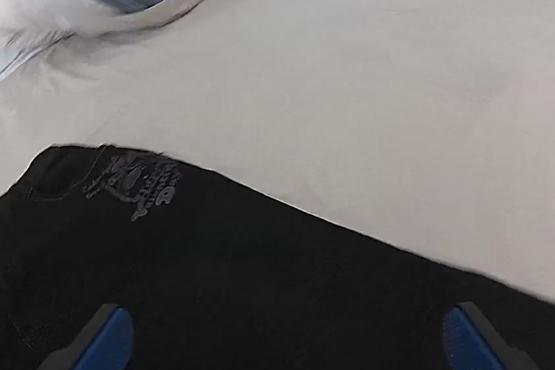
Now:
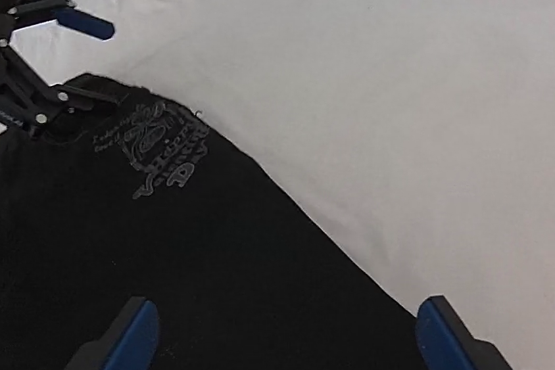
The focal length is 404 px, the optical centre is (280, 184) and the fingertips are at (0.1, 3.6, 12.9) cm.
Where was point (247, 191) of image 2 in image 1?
[223, 196]
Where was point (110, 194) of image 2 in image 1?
[112, 222]
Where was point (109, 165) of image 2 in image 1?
[102, 204]
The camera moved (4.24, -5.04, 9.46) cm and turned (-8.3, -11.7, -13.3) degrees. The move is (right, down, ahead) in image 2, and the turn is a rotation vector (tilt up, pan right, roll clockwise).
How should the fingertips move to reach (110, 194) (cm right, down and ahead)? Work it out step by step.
Match in image 1: (112, 222)
Lens distortion: large, but it has little effect on this depth
Without the rotation = (112, 222) rotated by (8.3, 11.7, 13.3) degrees = (204, 135)
Shift in x = 204 - 110 = 94 px
Pixels from centre = 204 - 280 = -76 px
Depth = (focal length × move right - pixels from centre × move ahead) / shift = (404 × 4.24 - (-76) × 9.46) / 94 = (1712.96 - (-718.96)) / 94 = 2431.92 / 94 = 25.9 cm
Right of the camera ≈ -11.7 cm
Down from the camera ≈ 0.7 cm
Offset = (right, down, depth) - fingertips = (-11.7, 0.7, 25.9) - (0.1, 3.6, 12.9) = (-11.8, -2.9, 13.0) cm
Between the fingers? no
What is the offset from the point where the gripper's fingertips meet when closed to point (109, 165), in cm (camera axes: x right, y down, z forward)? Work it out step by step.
Match in image 1: (102, 204)
Lens distortion: large, but it has little effect on this depth
Without the rotation = (102, 204) rotated by (8.3, 11.7, 13.3) degrees = (199, 116)
Shift in x = 199 - 109 = 90 px
Pixels from centre = 199 - 280 = -81 px
Depth = (focal length × move right - pixels from centre × move ahead) / shift = (404 × 4.24 - (-81) × 9.46) / 90 = (1712.96 - (-766.26)) / 90 = 2479.22 / 90 = 27.5 cm
Right of the camera ≈ -12.5 cm
Down from the camera ≈ -1.4 cm
Offset = (right, down, depth) - fingertips = (-12.5, -1.4, 27.5) - (0.1, 3.6, 12.9) = (-12.6, -5.0, 14.6) cm
Between the fingers? no
